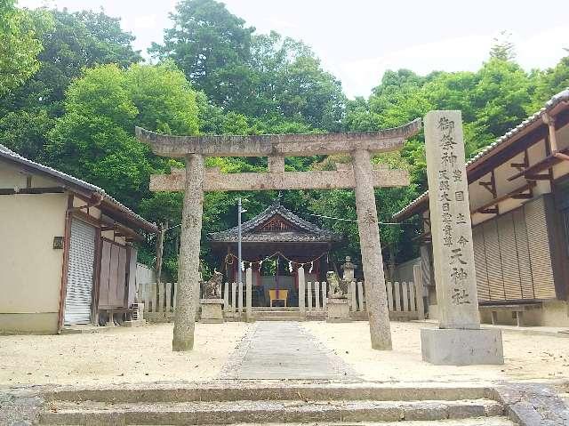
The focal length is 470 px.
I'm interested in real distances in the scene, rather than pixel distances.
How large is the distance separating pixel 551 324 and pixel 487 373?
777cm

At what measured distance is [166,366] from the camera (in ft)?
22.2

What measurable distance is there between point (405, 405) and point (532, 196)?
10.1 m

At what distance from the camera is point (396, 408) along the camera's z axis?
4430 mm

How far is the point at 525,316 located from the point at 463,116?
18.4m

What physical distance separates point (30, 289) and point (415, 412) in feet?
39.3

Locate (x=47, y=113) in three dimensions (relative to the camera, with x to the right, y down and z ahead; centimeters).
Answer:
(-1479, -621, 2934)

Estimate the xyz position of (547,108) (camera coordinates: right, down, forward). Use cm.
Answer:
(536, -214, 959)

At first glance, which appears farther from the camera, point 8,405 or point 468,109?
point 468,109

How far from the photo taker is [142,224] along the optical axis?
18.6 meters

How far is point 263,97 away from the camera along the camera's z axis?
45.5m

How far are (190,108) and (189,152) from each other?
64.8 ft

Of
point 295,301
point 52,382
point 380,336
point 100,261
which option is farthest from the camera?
point 295,301

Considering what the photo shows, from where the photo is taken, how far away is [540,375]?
18.4ft

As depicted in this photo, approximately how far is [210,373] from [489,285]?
39.4 ft

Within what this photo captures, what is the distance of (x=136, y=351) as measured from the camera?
8.80 meters

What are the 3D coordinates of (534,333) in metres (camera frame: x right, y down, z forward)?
(5.87, 2.83, 11.02)

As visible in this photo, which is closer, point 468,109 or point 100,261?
point 100,261

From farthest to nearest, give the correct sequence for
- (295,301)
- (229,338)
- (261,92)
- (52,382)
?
1. (261,92)
2. (295,301)
3. (229,338)
4. (52,382)

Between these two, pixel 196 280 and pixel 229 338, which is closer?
pixel 196 280

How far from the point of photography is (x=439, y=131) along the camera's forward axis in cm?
781

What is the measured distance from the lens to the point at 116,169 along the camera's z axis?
22.2 m

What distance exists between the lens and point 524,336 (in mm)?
10875
